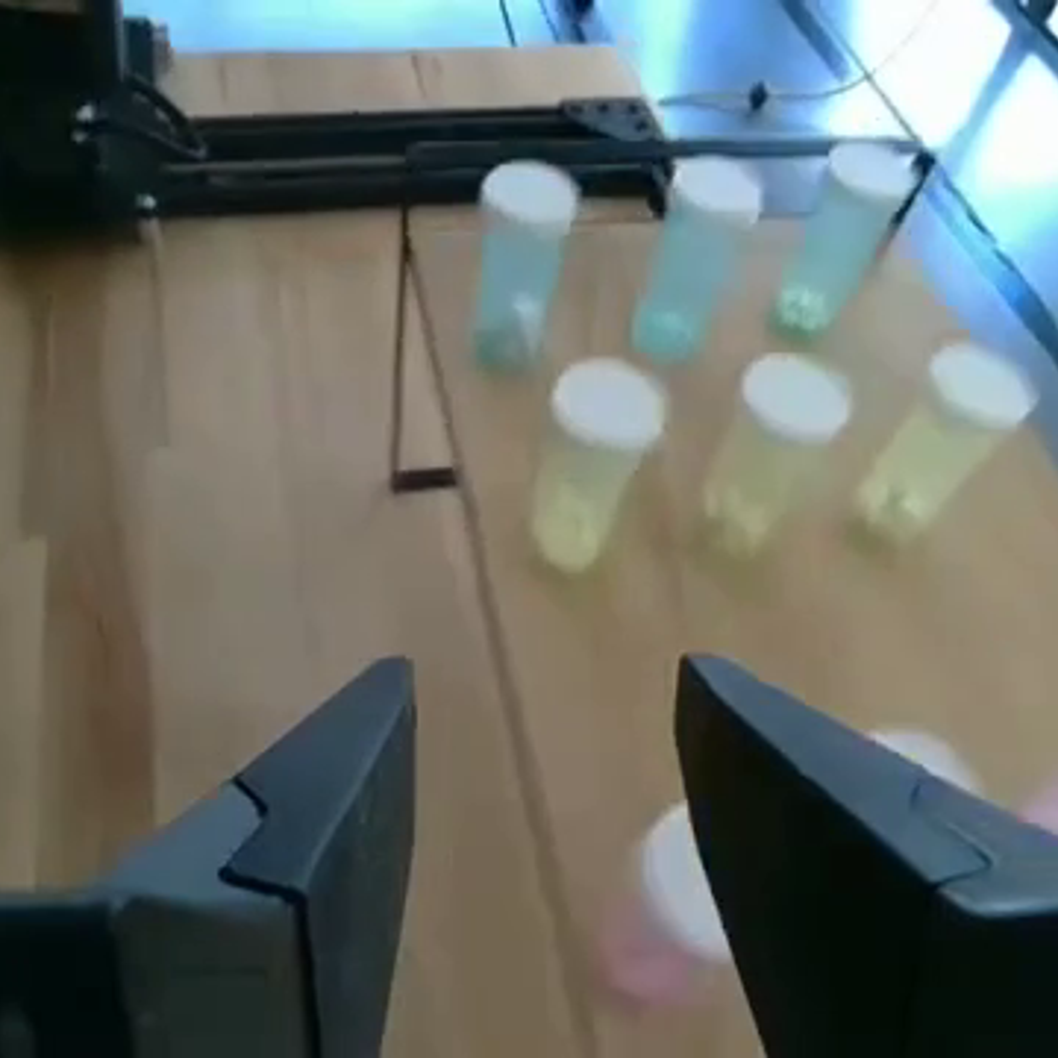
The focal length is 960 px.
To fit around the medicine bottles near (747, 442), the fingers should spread 2.3 cm.
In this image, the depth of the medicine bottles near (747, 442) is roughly 24.0 cm.
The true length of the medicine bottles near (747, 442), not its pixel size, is 5.3 cm.
